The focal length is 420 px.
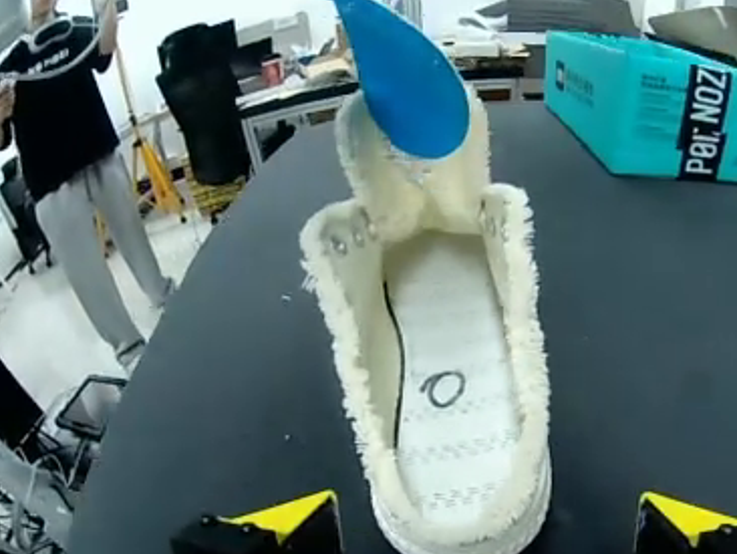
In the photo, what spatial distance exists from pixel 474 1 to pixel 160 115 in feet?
7.703

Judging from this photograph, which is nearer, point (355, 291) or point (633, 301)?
point (355, 291)

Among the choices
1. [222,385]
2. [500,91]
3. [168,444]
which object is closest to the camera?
[168,444]

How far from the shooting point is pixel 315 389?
24.5cm

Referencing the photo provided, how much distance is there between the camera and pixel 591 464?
0.547ft

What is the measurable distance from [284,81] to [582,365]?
157.8 cm

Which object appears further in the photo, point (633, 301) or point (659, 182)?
point (659, 182)

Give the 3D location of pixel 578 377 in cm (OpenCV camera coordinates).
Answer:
(11.6, 5.5, 20.9)

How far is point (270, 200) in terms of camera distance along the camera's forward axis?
489 mm

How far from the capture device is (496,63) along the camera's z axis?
1263 millimetres

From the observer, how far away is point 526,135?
21.16 inches

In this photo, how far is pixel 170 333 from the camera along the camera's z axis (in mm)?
325

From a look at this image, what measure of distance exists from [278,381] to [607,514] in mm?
200

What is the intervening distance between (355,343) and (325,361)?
108 millimetres

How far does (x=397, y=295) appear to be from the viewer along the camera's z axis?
18.3cm

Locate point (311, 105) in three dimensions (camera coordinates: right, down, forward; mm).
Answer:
(-217, -568, 1333)

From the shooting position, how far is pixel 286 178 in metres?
0.540

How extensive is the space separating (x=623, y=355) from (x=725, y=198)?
0.313m

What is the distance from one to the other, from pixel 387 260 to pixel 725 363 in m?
0.215

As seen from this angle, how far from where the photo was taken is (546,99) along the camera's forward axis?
641mm

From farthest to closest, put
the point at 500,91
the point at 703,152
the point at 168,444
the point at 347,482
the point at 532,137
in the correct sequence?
the point at 500,91 → the point at 532,137 → the point at 703,152 → the point at 168,444 → the point at 347,482

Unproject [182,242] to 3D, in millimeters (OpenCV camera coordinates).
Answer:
(-1173, -239, 2458)

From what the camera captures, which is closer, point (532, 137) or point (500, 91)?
point (532, 137)
